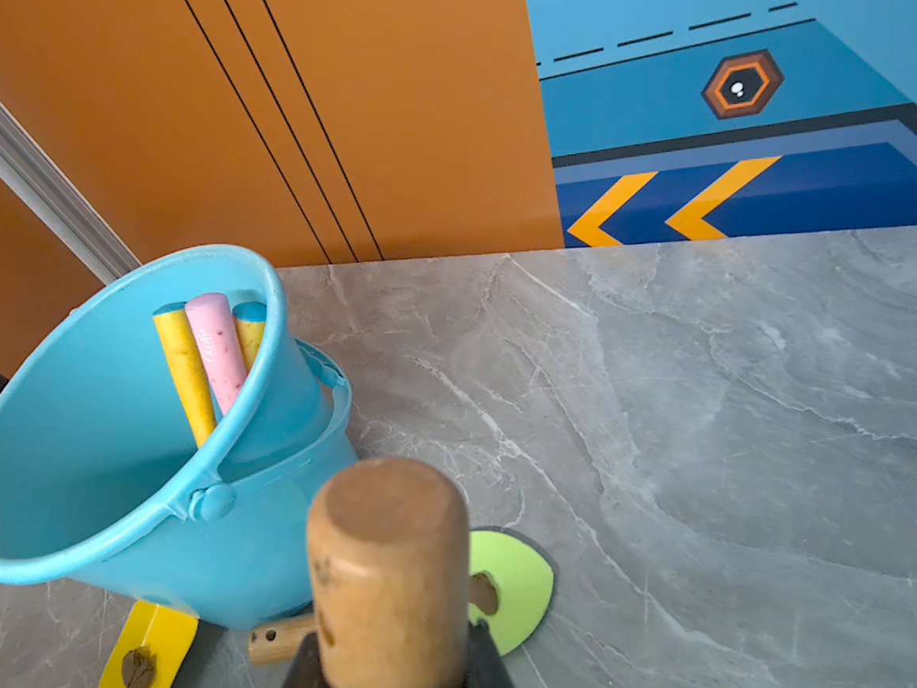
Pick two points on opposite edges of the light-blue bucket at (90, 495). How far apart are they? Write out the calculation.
True size ≈ 20.2 cm
Edges: (131, 595), (198, 248)
Apparent size = √((198 - 131)² + (595 - 248)²) = 353 px
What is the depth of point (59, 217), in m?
0.680
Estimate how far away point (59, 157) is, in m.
0.643
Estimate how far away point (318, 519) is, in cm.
6.8
